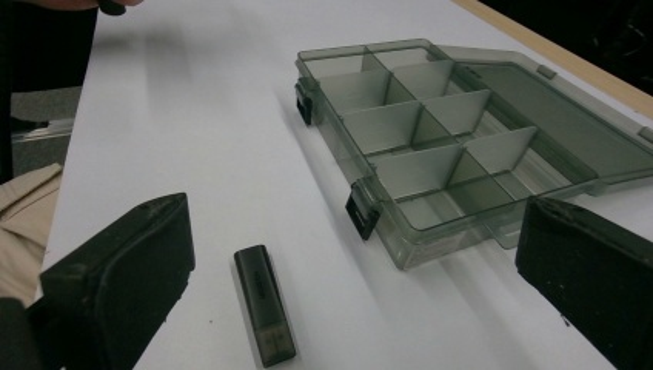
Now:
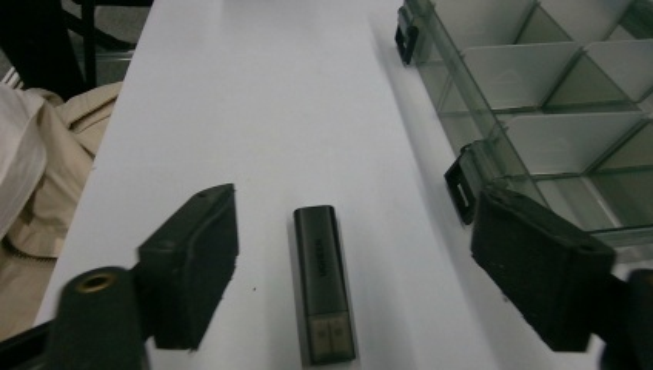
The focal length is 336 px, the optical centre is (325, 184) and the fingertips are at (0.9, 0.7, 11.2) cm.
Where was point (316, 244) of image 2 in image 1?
[255, 275]
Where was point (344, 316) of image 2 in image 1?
[283, 324]
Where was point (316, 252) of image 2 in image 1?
[255, 281]
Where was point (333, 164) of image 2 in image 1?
[260, 212]
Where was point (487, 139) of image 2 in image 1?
[365, 176]
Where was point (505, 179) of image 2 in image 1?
[380, 203]
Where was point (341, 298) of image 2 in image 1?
[279, 311]
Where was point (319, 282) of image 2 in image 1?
[261, 303]
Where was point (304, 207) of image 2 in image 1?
[241, 249]
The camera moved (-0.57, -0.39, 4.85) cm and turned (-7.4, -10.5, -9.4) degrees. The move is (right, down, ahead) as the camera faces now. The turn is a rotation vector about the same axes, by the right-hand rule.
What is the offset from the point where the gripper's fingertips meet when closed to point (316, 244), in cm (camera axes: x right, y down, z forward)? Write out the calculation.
Same point in image 1: (255, 275)
Lens distortion: small
With the camera's turn undone = (255, 275) rotated by (7.4, 10.5, 9.4) degrees = (309, 221)
Shift in y = 221 - 244 = -23 px
Pixels from centre = 221 - 184 = 37 px
Depth = (focal length × move down - pixels from centre × move ahead) / shift = (336 × (-0.39) - 37 × 4.85) / (-23) = (-131.04 - 179.45) / (-23) = -310.49 / (-23) = 13.5 cm
Right of the camera = (x - centre x) × depth / focal length = (316 - 325) × 13.5 / 336 = -0.4 cm
Down from the camera = (y - centre y) × depth / focal length = (244 - 184) × 13.5 / 336 = 2.4 cm
Offset = (right, down, depth) - fingertips = (-0.4, 2.4, 13.5) - (0.9, 0.7, 11.2) = (-1.3, 1.7, 2.3) cm
Between the fingers? no
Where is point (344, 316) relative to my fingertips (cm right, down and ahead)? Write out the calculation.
Same point in image 1: (283, 324)
Lens distortion: small
With the camera's turn undone = (283, 324) rotated by (7.4, 10.5, 9.4) degrees = (327, 271)
Shift in y = 271 - 316 = -45 px
Pixels from centre = 271 - 184 = 87 px
Depth = (focal length × move down - pixels from centre × move ahead) / shift = (336 × (-0.39) - 87 × 4.85) / (-45) = (-131.04 - 421.95) / (-45) = -552.99 / (-45) = 12.3 cm
Right of the camera = (x - centre x) × depth / focal length = (344 - 325) × 12.3 / 336 = 0.7 cm
Down from the camera = (y - centre y) × depth / focal length = (316 - 184) × 12.3 / 336 = 4.8 cm
Offset = (right, down, depth) - fingertips = (0.7, 4.8, 12.3) - (0.9, 0.7, 11.2) = (-0.2, 4.1, 1.1) cm
Between the fingers? no
